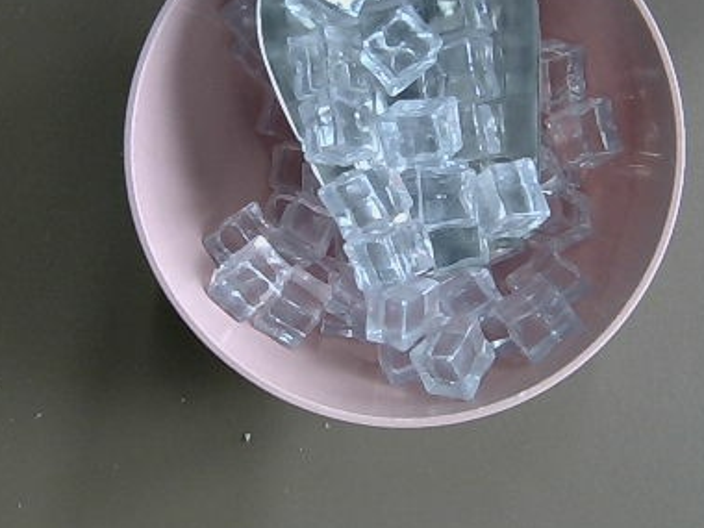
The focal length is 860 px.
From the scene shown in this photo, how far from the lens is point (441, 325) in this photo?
316mm

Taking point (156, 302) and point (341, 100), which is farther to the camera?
point (156, 302)

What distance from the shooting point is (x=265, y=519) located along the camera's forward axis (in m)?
0.399

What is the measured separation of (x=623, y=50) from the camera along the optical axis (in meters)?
0.320

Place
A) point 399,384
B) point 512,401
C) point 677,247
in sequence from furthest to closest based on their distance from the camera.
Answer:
point 677,247, point 399,384, point 512,401

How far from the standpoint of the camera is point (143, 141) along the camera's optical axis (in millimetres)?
313

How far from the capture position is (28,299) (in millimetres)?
406

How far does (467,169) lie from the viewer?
301 mm

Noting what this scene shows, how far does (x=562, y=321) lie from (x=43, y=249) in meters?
0.242

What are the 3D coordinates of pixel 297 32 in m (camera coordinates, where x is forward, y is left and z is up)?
(0.305, 0.019, 0.083)

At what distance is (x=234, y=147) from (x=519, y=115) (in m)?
0.127

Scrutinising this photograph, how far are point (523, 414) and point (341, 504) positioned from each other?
0.094 metres

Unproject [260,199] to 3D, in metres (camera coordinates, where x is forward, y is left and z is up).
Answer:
(0.379, 0.040, 0.029)

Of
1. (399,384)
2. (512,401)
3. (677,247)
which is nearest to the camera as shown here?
(512,401)

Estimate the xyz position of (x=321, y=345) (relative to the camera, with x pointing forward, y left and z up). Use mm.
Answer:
(354, 13, -34)

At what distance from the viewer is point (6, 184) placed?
1.335 ft

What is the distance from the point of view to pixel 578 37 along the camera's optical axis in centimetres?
33.7

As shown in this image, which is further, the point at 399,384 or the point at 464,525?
the point at 464,525

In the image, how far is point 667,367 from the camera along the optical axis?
1.279 ft

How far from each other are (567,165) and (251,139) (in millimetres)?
136

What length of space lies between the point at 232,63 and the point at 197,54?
2.7 centimetres

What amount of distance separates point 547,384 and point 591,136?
10.6 cm

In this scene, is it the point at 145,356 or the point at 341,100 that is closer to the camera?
the point at 341,100
